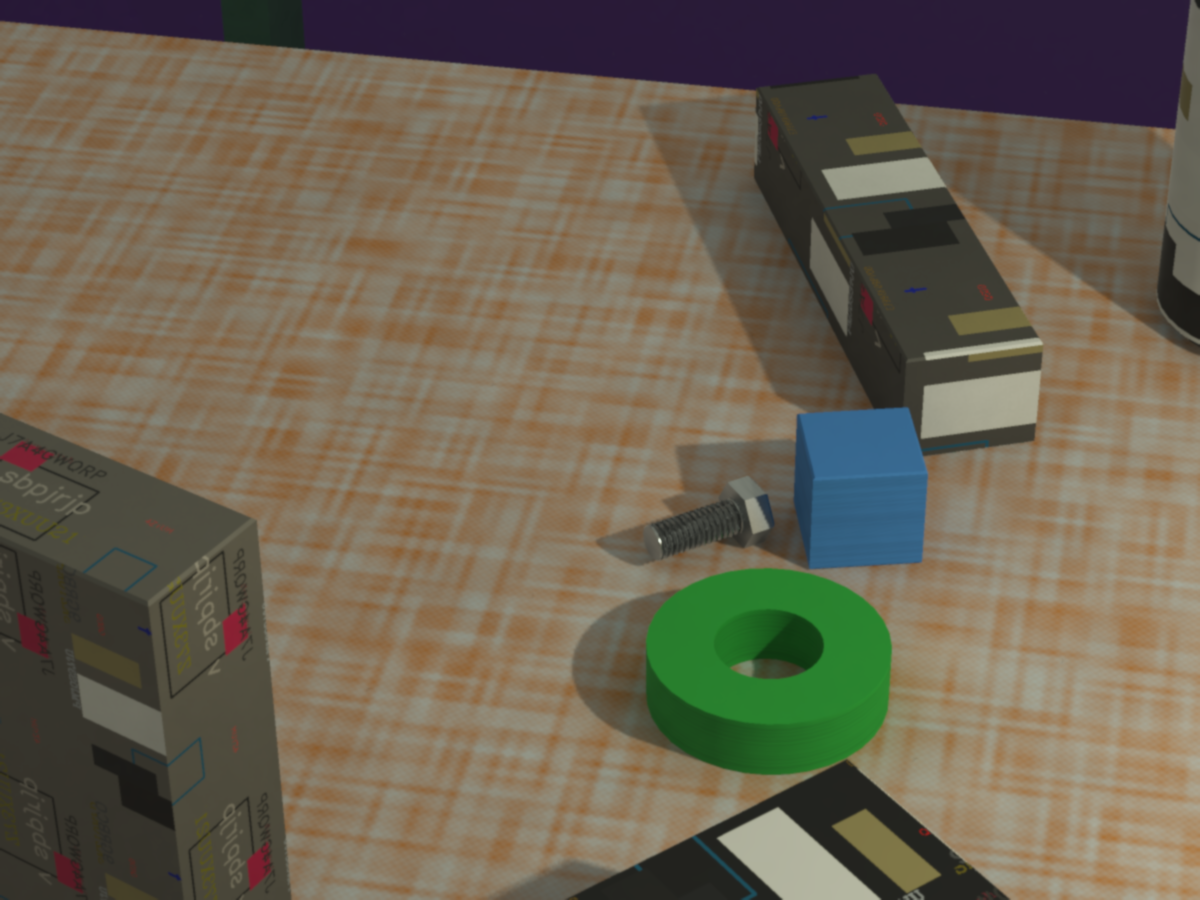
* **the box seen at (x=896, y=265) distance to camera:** 100.9 cm
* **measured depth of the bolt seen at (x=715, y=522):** 93.9 cm
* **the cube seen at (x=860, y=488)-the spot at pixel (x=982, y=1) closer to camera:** The cube seen at (x=860, y=488)
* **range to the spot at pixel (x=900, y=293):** 99.5 cm
